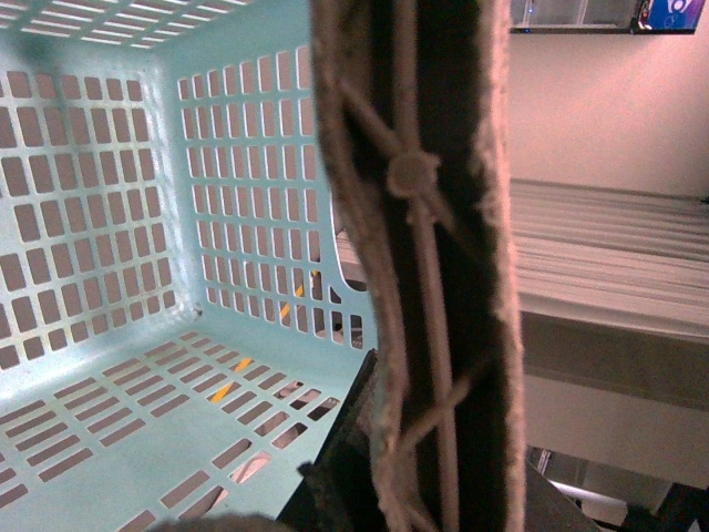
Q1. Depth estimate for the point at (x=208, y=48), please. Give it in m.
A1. 0.272 metres

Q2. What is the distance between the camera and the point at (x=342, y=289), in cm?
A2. 28.2 centimetres

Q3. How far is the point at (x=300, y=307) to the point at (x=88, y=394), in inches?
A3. 5.7 inches

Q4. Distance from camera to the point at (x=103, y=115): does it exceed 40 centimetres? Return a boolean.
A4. false

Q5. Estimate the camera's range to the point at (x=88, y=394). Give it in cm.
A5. 27.9 centimetres

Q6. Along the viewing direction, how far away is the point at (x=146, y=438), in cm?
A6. 24.9 centimetres

